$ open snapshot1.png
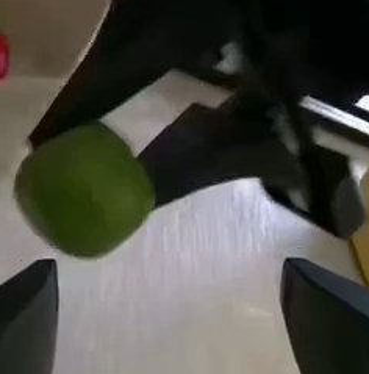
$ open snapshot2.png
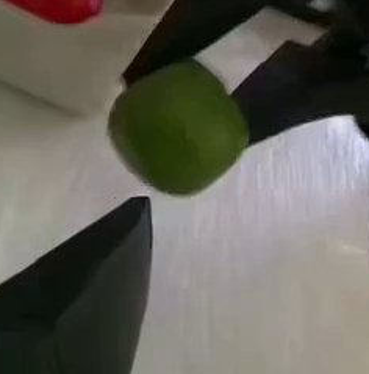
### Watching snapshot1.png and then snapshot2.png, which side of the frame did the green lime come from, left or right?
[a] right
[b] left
b

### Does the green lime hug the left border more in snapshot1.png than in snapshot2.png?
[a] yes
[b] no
a

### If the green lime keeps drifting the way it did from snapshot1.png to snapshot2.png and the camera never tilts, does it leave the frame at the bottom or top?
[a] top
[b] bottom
a

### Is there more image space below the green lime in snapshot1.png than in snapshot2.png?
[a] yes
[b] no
b

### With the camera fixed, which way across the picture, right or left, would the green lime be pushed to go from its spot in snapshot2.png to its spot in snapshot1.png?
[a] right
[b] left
b

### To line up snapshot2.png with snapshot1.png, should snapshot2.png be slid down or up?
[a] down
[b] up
a

